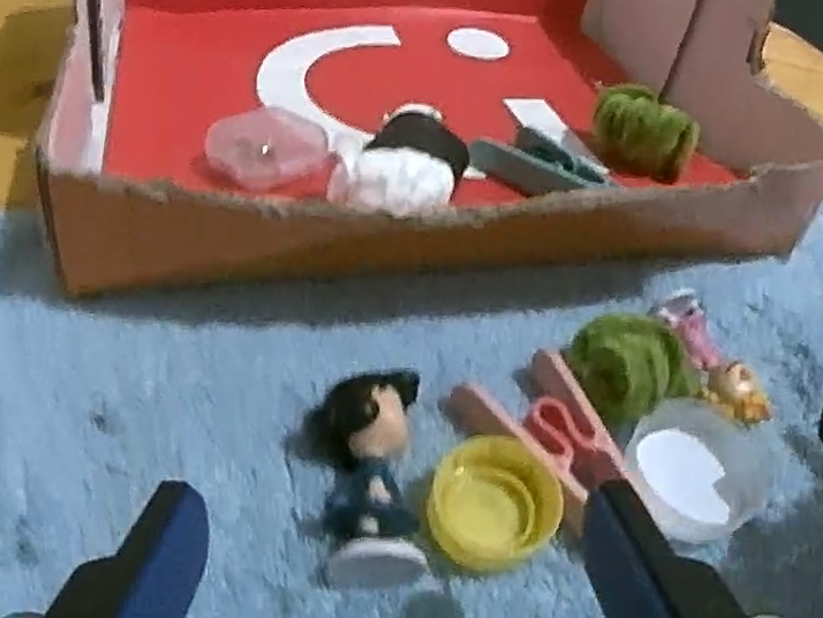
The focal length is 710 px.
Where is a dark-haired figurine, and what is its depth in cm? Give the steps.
Position in the image: (363, 430)
Opposite edges: (364, 374), (375, 587)
Size in pixels = √((375 − 364)² + (587 − 374)²) = 213 px
True size ≈ 4.7 cm
Distance = focal length × true size ÷ size in pixels = 710 × 4.7 ÷ 213 = 15.7 cm
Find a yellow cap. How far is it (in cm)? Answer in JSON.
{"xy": [497, 503], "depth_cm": 15.1}
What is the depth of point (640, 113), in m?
0.248
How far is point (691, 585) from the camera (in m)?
0.083
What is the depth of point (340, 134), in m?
0.251
